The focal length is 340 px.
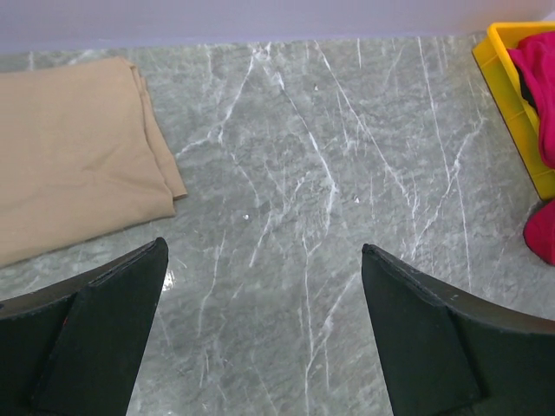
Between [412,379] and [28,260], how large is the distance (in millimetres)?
411

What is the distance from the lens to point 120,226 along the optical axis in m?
0.388

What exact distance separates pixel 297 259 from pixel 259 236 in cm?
6.2

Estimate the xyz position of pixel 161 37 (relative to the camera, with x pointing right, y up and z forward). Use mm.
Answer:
(-163, 246, 479)

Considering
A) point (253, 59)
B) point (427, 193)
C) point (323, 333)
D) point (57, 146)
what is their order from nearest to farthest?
point (57, 146), point (323, 333), point (253, 59), point (427, 193)

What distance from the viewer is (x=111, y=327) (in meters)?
0.101

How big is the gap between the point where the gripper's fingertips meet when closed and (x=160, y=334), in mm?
298

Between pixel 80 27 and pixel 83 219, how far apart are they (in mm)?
252

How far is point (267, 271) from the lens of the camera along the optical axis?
447 millimetres

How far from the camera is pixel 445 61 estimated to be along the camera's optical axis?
67.7 cm

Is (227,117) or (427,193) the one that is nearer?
(227,117)

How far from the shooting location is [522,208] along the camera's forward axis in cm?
63.6

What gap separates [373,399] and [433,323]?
43.8cm

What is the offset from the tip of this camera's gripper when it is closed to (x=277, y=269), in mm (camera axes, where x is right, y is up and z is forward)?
(8, -61, 303)

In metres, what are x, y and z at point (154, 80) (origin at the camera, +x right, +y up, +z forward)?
(-0.169, 0.181, 0.469)

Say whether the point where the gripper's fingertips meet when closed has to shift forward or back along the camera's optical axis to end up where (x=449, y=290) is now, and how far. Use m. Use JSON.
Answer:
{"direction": "back", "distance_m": 0.056}

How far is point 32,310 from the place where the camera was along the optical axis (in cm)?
7.2

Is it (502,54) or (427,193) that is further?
(502,54)

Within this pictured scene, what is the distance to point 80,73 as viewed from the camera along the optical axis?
41.3 centimetres

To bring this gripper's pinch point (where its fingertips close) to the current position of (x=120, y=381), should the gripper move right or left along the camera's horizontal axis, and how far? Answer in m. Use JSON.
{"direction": "left", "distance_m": 0.044}

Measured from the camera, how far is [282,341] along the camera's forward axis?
429 mm

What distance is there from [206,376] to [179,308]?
84mm

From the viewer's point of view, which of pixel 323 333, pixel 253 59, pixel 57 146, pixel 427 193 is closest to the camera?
pixel 57 146

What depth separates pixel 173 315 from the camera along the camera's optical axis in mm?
397

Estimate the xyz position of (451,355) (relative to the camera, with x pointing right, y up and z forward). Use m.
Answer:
(0.038, -0.032, 0.073)

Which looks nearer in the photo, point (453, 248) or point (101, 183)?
point (101, 183)

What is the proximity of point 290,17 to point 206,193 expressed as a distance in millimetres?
310
